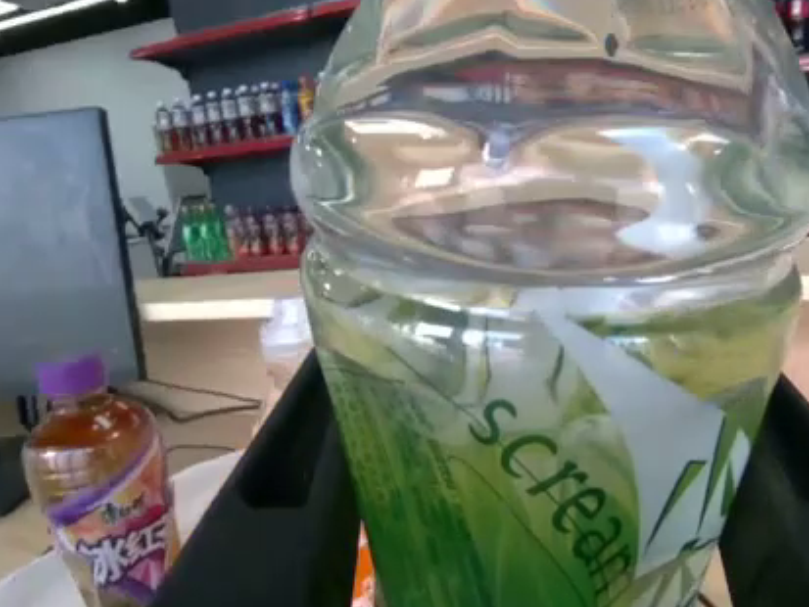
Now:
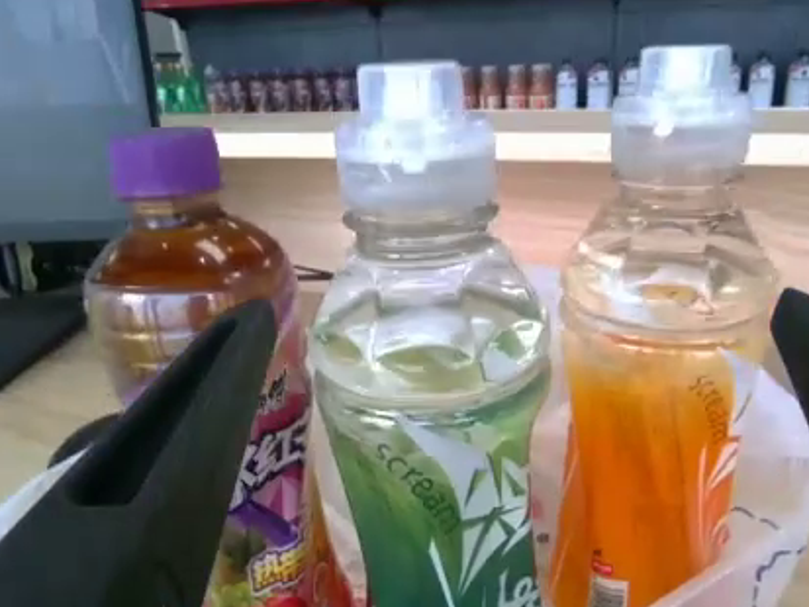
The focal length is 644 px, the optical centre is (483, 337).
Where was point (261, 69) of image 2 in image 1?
[273, 205]
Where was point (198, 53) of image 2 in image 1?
[219, 195]
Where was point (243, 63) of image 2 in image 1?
[258, 201]
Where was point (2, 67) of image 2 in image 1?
[21, 266]
